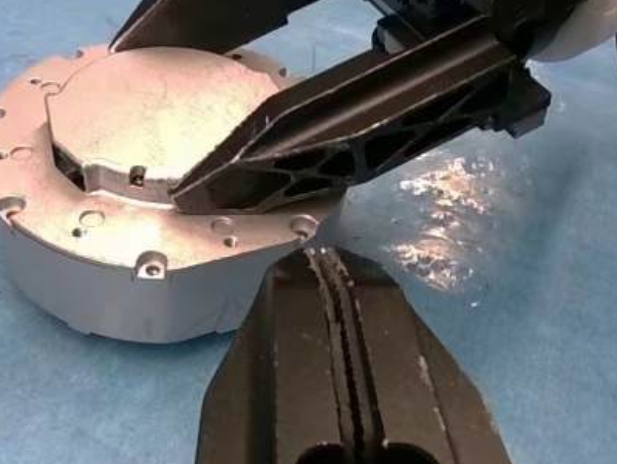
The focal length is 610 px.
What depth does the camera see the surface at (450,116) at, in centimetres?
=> Roughly 12.4 cm.
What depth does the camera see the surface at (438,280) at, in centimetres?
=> Roughly 17.5 cm.
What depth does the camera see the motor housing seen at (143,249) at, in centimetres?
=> Roughly 11.9 cm.
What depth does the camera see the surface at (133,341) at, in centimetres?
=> Roughly 13.2 cm.
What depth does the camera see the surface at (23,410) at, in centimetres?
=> Roughly 12.6 cm.
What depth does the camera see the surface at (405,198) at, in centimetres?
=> Roughly 20.2 cm.
